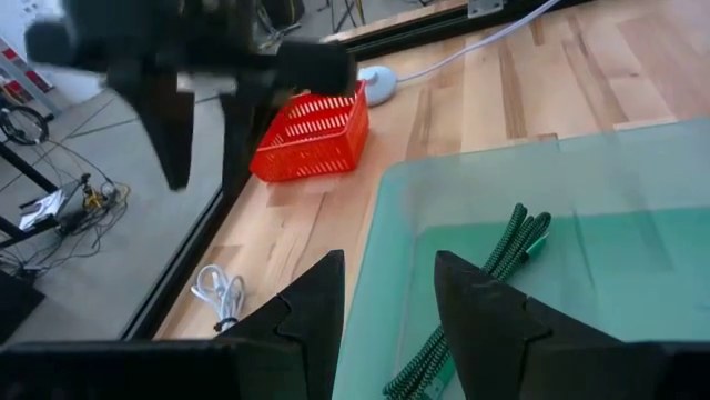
Query: From this vantage point, how far off is the red basket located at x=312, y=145?
Result: 37.6 cm
Query: Which way is the red basket from the gripper, left or right?
Result: Left
